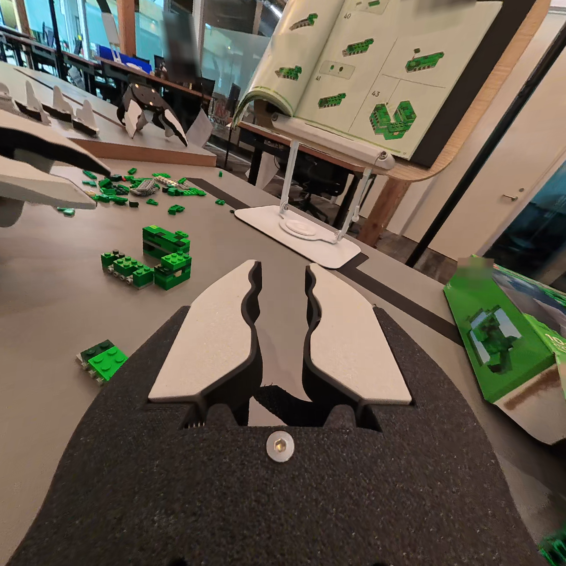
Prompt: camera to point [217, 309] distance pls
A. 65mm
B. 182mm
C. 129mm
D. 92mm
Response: D

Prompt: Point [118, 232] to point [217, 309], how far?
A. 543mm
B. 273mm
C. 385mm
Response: B

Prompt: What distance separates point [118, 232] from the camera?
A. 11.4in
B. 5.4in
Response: A

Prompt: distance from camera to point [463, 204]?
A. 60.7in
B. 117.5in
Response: B

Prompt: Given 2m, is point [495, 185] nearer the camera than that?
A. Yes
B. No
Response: B

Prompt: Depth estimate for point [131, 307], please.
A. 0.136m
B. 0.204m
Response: B

